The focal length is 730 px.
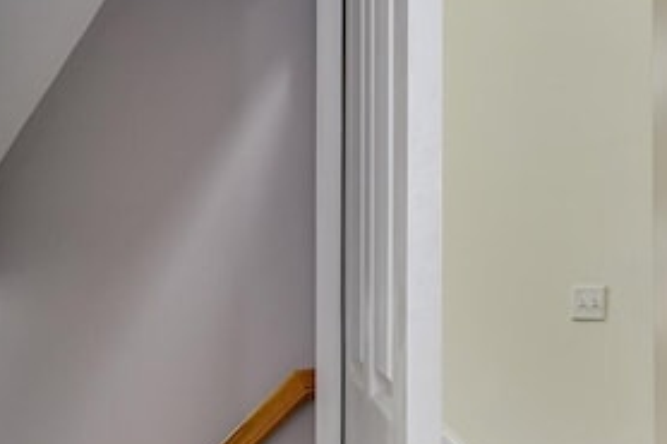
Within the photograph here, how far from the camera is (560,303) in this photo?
2.47 metres

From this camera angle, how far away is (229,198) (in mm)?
1973

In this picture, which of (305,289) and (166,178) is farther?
(166,178)

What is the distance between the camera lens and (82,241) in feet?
8.18

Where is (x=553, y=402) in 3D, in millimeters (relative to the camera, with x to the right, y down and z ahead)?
(758, 624, 2445)

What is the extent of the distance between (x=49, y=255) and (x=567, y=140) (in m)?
1.86

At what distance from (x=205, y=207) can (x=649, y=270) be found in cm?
139

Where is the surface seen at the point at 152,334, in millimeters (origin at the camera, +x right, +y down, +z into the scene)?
(-531, 338, 2144)

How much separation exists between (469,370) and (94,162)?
150cm

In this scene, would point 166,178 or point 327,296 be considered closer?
point 327,296

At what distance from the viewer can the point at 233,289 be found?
1.92 m

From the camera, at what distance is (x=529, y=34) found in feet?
8.67

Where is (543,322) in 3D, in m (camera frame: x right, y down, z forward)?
(0.73, 0.36, 2.50)

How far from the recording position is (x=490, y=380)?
2.59 metres

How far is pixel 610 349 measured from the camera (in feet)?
7.67

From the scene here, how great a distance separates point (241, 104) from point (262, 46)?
0.52 ft

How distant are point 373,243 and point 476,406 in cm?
178

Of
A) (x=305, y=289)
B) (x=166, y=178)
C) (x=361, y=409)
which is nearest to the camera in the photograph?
(x=361, y=409)

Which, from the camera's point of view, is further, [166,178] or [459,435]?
[459,435]

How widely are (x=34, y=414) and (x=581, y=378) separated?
6.32 ft

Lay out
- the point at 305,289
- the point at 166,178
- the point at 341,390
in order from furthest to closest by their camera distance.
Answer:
the point at 166,178 > the point at 305,289 > the point at 341,390

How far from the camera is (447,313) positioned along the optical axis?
273 cm

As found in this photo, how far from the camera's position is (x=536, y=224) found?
2541 mm
